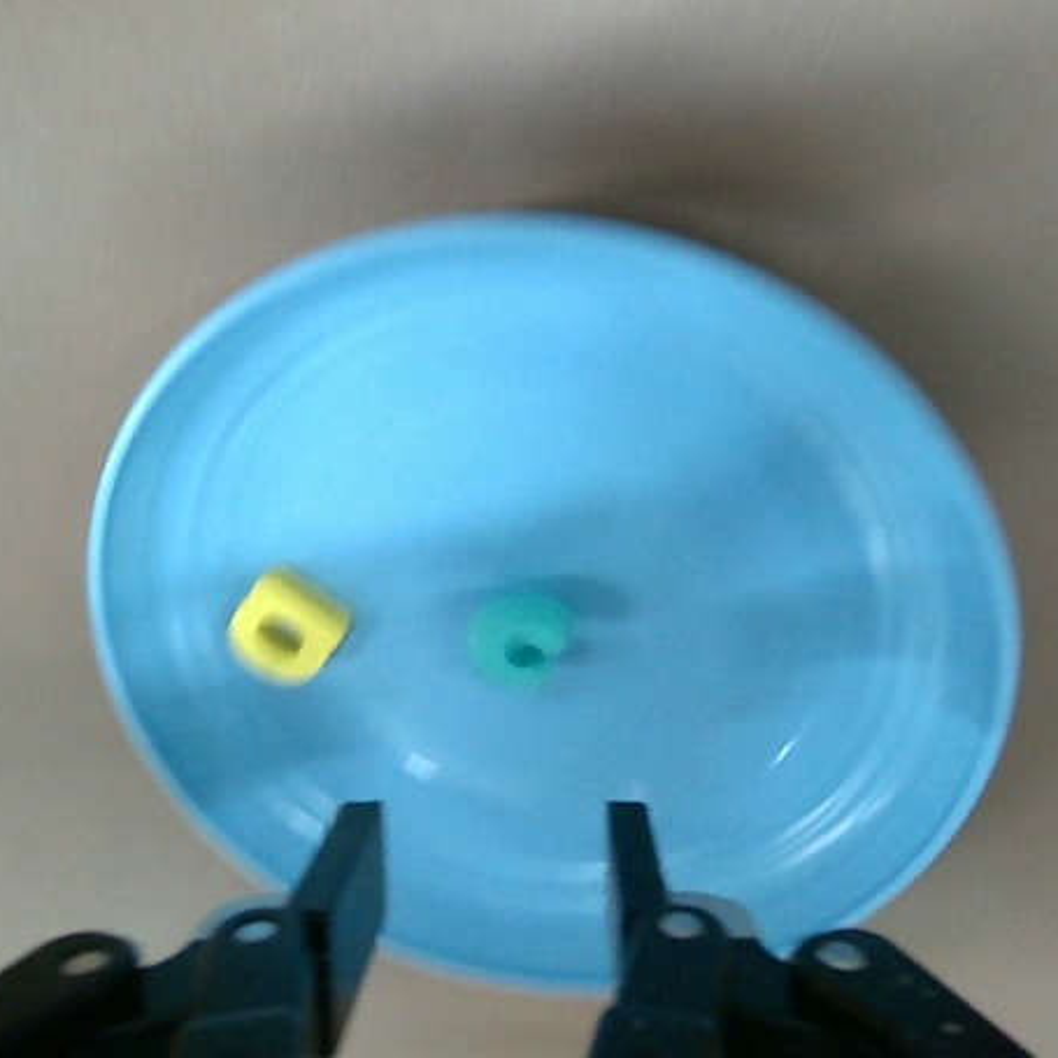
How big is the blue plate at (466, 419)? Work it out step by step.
Real span: about 19.1 cm
Edges: (110, 687), (989, 507)
Span in the image = sqrt((989 - 110)^2 + (687 - 507)^2) = 897 px
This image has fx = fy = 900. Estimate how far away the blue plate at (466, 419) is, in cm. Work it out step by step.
Distance = focal length * real span / span in the image = 900 * 19.1 / 897 = 19.2 cm
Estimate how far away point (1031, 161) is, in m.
0.158
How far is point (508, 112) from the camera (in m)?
0.165
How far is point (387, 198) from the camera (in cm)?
17.5
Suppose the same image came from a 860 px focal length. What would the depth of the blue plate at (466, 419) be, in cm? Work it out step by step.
Distance = focal length * real span / span in the image = 860 * 19.1 / 897 = 18.3 cm
